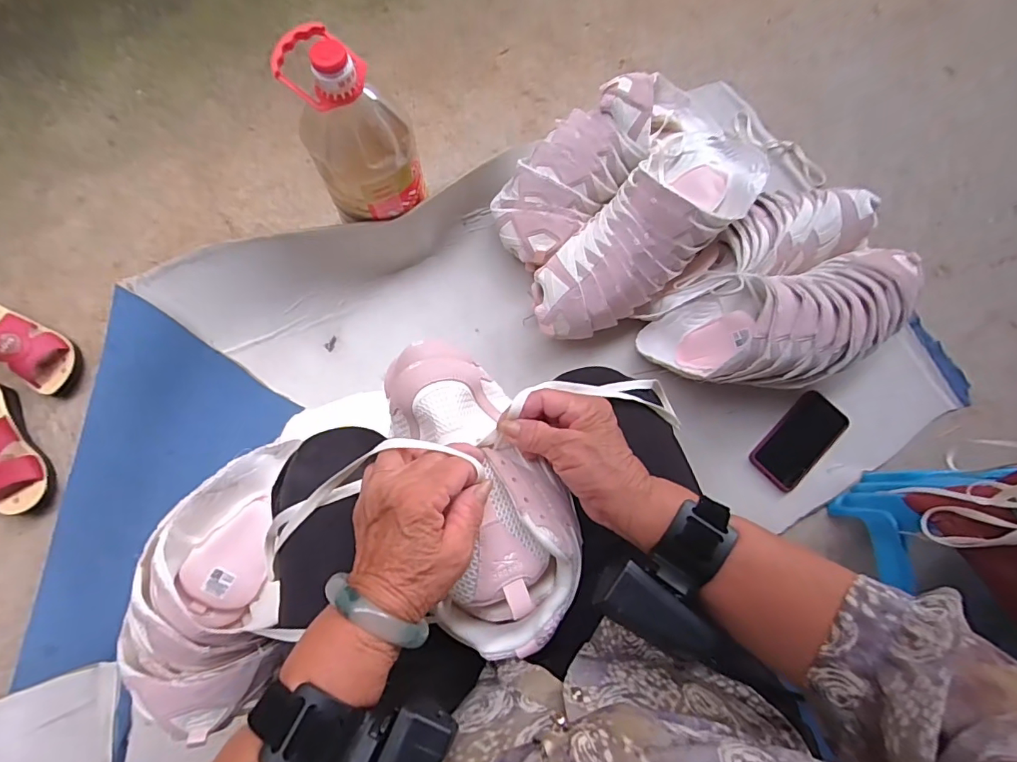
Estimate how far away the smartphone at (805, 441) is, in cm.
78.0
